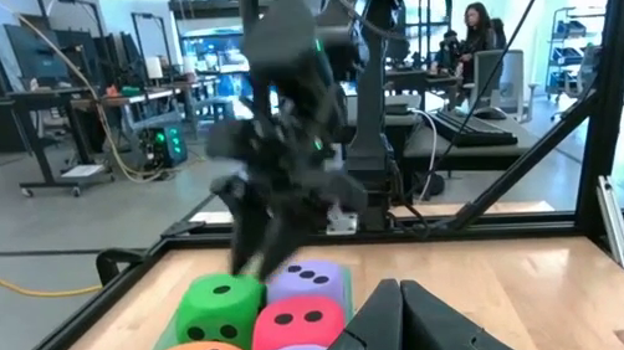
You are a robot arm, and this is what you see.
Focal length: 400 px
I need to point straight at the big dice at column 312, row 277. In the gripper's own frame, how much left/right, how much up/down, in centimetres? left 6.4 and down 14.9
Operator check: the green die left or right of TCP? left
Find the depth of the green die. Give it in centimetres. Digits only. 40.7
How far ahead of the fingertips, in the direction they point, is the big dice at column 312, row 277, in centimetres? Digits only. 29.6
